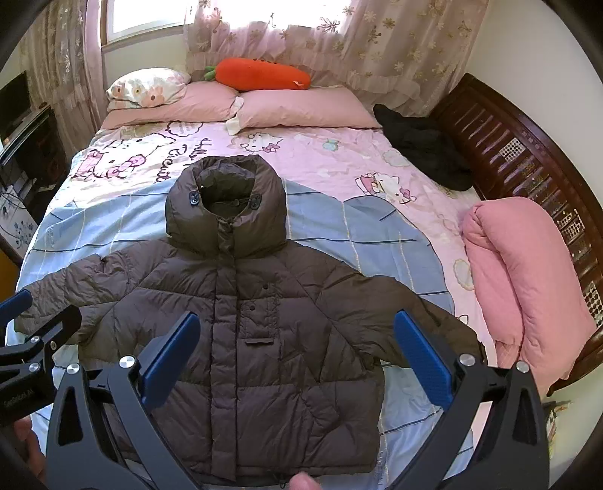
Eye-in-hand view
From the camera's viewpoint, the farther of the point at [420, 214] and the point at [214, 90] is the point at [214, 90].
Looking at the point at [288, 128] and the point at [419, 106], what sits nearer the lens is the point at [288, 128].
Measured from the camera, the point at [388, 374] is 16.2 inches away.
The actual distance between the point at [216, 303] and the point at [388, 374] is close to 15.2 inches.
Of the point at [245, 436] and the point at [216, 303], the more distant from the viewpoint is the point at [216, 303].
